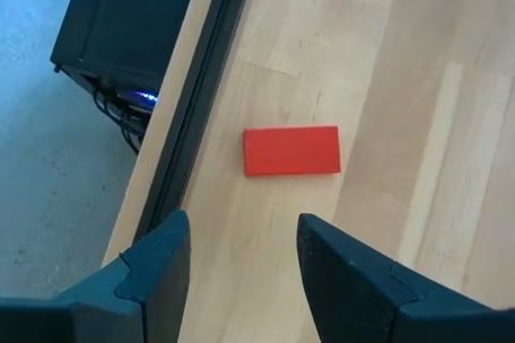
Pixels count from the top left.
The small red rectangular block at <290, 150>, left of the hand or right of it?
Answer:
right
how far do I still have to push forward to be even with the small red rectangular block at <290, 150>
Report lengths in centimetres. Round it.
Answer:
approximately 13 cm
